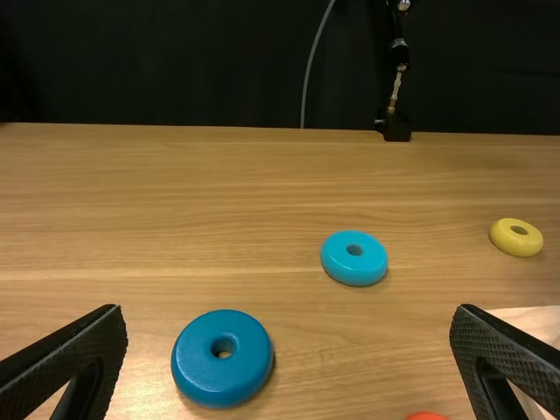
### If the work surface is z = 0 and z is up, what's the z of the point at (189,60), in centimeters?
8.8cm

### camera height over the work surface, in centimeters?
22.6cm

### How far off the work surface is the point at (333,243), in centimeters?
1.9cm

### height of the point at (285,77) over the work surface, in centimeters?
6.5cm

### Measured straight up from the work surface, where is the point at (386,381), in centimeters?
0.0cm

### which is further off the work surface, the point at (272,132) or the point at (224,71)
the point at (224,71)

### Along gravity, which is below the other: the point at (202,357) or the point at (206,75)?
the point at (202,357)

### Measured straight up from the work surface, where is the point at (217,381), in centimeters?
2.0cm

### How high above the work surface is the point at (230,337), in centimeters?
2.0cm

